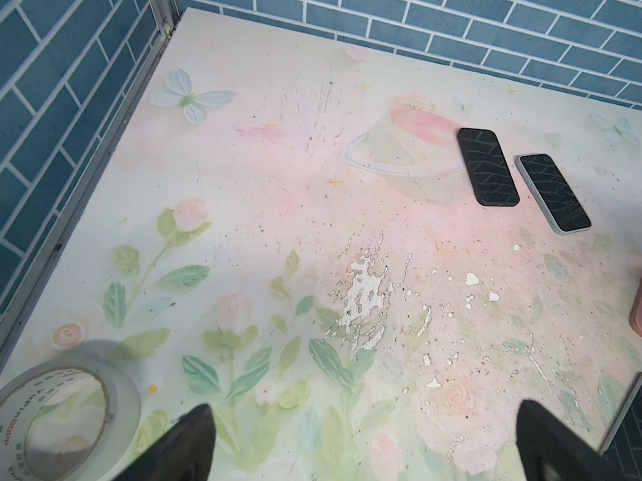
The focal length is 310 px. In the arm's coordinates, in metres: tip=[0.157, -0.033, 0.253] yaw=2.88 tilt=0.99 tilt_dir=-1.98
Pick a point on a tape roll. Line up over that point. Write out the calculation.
Tape roll: at (50, 380)
Where the gripper would land: (304, 422)
Gap right in the image ≈ -0.217 m
Gap up in the image ≈ 0.030 m
Image right, in the arm's axes = (cos(yaw), sin(yaw)) = (cos(2.88), sin(2.88)) = (-0.966, 0.259)
Image up, in the arm's axes = (-sin(yaw), cos(yaw)) = (-0.259, -0.966)
Move = gap right × image right + gap up × image up = -0.217 × (-0.966, 0.259) + 0.030 × (-0.259, -0.966) = (0.202, -0.085) m
New position = tip + move = (0.157, -0.033) + (0.202, -0.085) = (0.359, -0.118) m
Length of the move = √(0.202² + (-0.085)²) = 0.219 m
Lined up before the move (within 0.02 m)? 0.219 ≥ 0.02, so no
